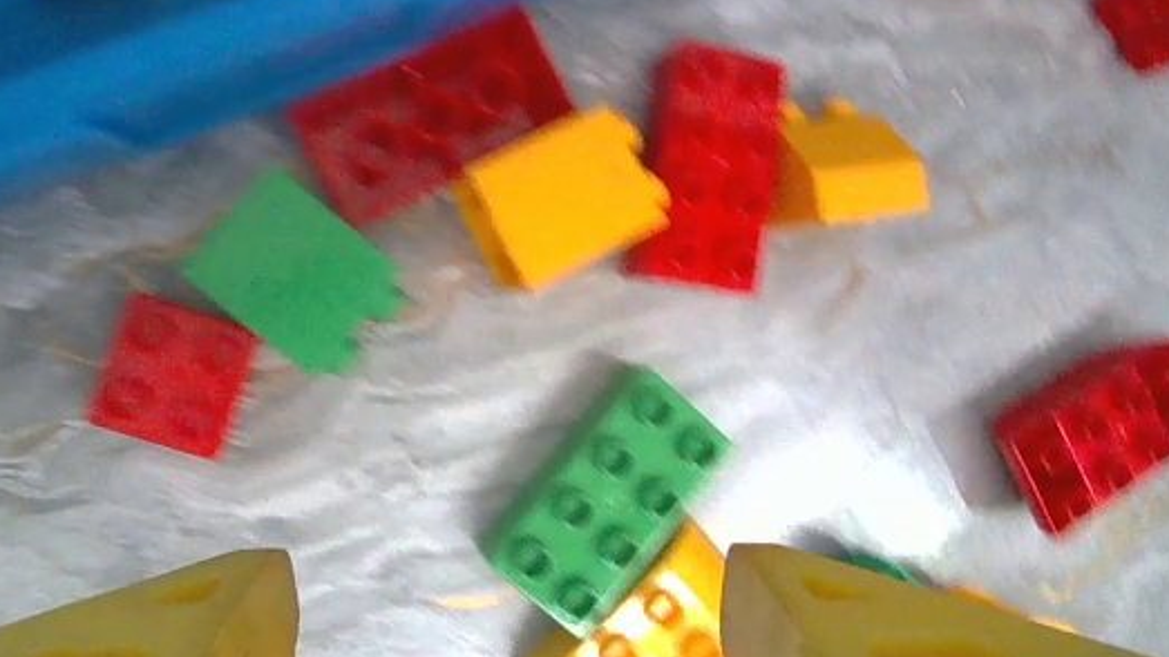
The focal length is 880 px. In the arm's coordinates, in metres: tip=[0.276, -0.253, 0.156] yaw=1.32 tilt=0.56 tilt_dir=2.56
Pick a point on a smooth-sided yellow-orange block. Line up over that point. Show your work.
Smooth-sided yellow-orange block: pixel (553, 195)
Where the gripper would land: (401, 446)
Gap right in the picture ≈ 0.033 m
Gap up in the picture ≈ 0.061 m
Picture right, in the arm's axes = (cos(yaw), sin(yaw)) = (cos(1.32), sin(1.32)) = (0.248, 0.969)
Picture up, in the arm's axes = (-sin(yaw), cos(yaw)) = (-0.969, 0.248)
Move = gap right × picture right + gap up × picture up = 0.033 × (0.248, 0.969) + 0.061 × (-0.969, 0.248) = (-0.051, 0.047) m
Target = tip + move = (0.276, -0.253) + (-0.051, 0.047) = (0.225, -0.206) m
Length of the move = √((-0.051)² + 0.047²) = 0.069 m
Lined up already (within 0.02 m)? 0.069 ≥ 0.02, so no
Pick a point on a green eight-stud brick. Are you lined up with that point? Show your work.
Green eight-stud brick: pixel (609, 497)
Where the gripper would land: (401, 446)
Gap right in the picture ≈ 0.050 m
Gap up in the picture ≈ -0.012 m
Picture right, in the arm's axes = (cos(yaw), sin(yaw)) = (cos(1.32), sin(1.32)) = (0.248, 0.969)
Picture up, in the arm's axes = (-sin(yaw), cos(yaw)) = (-0.969, 0.248)
Move = gap right × picture right + gap up × picture up = 0.050 × (0.248, 0.969) + (-0.012) × (-0.969, 0.248) = (0.024, 0.045) m
Target = tip + move = (0.276, -0.253) + (0.024, 0.045) = (0.300, -0.208) m
Length of the move = √(0.024² + 0.045²) = 0.051 m
Lined up (within 0.02 m)? 0.051 ≥ 0.02, so no
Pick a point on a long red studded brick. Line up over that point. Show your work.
Long red studded brick: pixel (705, 153)
Where the gripper would land: (401, 446)
Gap right in the picture ≈ 0.077 m
Gap up in the picture ≈ 0.075 m
Picture right, in the arm's axes = (cos(yaw), sin(yaw)) = (cos(1.32), sin(1.32)) = (0.248, 0.969)
Picture up, in the arm's axes = (-sin(yaw), cos(yaw)) = (-0.969, 0.248)
Move = gap right × picture right + gap up × picture up = 0.077 × (0.248, 0.969) + 0.075 × (-0.969, 0.248) = (-0.054, 0.093) m
Target = tip + move = (0.276, -0.253) + (-0.054, 0.093) = (0.222, -0.160) m
Length of the move = √((-0.054)² + 0.093²) = 0.108 m
Lined up already (within 0.02 m)? 0.108 ≥ 0.02, so no
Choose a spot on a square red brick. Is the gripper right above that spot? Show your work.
Square red brick: pixel (434, 130)
Where the gripper would land: (401, 446)
Gap right in the picture ≈ 0.006 m
Gap up in the picture ≈ 0.079 m
Picture right, in the arm's axes = (cos(yaw), sin(yaw)) = (cos(1.32), sin(1.32)) = (0.248, 0.969)
Picture up, in the arm's axes = (-sin(yaw), cos(yaw)) = (-0.969, 0.248)
Move = gap right × picture right + gap up × picture up = 0.006 × (0.248, 0.969) + 0.079 × (-0.969, 0.248) = (-0.075, 0.025) m
Target = tip + move = (0.276, -0.253) + (-0.075, 0.025) = (0.201, -0.228) m
Length of the move = √((-0.075)² + 0.025²) = 0.079 m
Lined up (within 0.02 m)? 0.079 ≥ 0.02, so no
